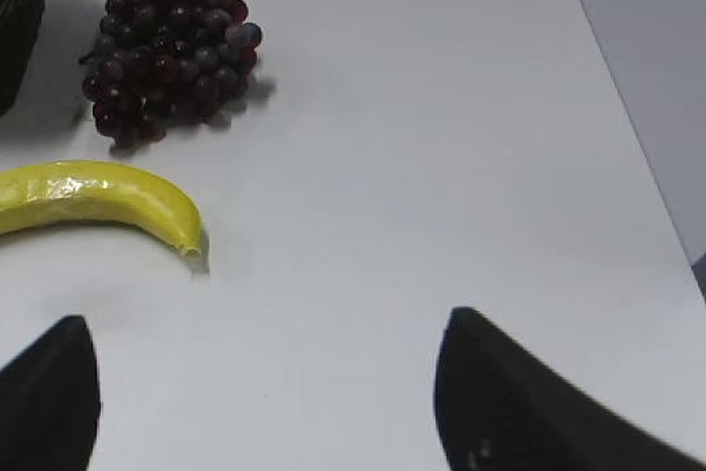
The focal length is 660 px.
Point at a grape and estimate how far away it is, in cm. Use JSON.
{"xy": [170, 45], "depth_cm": 49.0}
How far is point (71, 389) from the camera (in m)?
0.105
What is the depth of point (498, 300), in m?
0.432
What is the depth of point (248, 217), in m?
0.462
